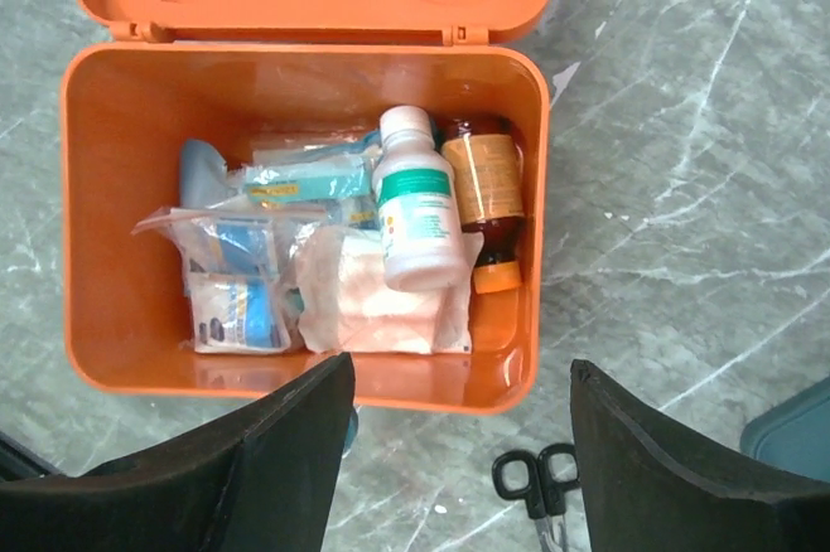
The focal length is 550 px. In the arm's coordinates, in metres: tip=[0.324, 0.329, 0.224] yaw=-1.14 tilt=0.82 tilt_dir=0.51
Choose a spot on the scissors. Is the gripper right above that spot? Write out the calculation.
Scissors: pixel (545, 490)
Spot straight below the gripper: (501, 312)
Offset right in the picture: about 0.029 m
Offset up in the picture: about -0.120 m
Picture right, in the arm's axes = (cos(yaw), sin(yaw)) = (cos(-1.14), sin(-1.14)) = (0.418, -0.909)
Picture up, in the arm's axes = (-sin(yaw), cos(yaw)) = (0.909, 0.418)
Move = offset right * picture right + offset up * picture up = 0.029 * (0.418, -0.909) + (-0.120) * (0.909, 0.418) = (-0.097, -0.077) m
Goal = tip + move = (0.324, 0.329) + (-0.097, -0.077) = (0.227, 0.252) m
Distance to move = sqrt((-0.097)^2 + (-0.077)^2) = 0.124 m
Lined up (within 0.02 m)? 0.124 >= 0.02, so no
